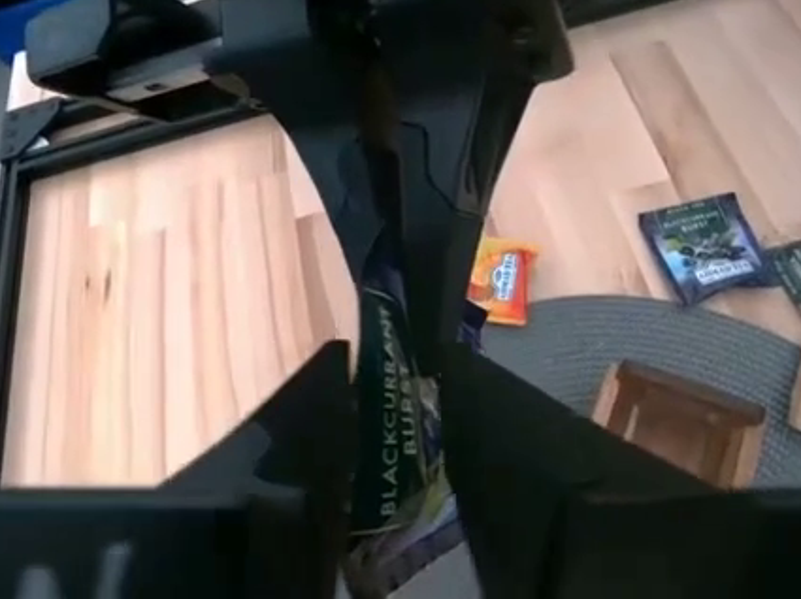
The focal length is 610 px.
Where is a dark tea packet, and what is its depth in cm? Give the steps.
Location: (702, 240)
Edge pixels: (658, 261), (757, 237)
Size in pixels = √((757 − 658)² + (261 − 237)²) = 102 px
Actual size ≈ 6.6 cm
Distance = focal length × actual size / size in pixels = 610 × 6.6 / 102 = 39.5 cm
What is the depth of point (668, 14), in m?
0.504
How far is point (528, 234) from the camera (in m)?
0.443
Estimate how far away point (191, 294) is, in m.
0.483
